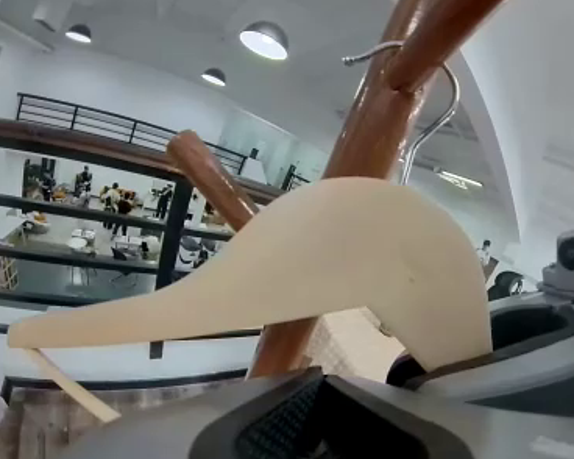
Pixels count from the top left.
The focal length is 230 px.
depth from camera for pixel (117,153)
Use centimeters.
roughly 66.7 cm

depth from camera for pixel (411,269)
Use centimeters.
roughly 7.4 cm

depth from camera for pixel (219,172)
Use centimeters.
roughly 11.9 cm

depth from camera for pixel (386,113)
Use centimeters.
roughly 10.9 cm

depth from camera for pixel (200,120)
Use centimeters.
roughly 629.2 cm

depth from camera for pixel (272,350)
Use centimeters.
roughly 13.8 cm

